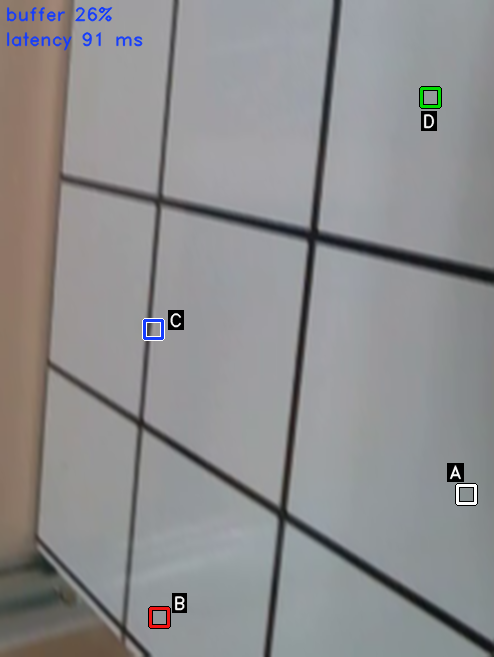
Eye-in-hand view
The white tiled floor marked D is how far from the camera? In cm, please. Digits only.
25.4
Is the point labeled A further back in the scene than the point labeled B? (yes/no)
no
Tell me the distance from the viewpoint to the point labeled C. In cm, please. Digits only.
38.7
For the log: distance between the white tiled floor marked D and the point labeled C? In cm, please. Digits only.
17.6
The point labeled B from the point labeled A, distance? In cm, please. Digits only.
18.8
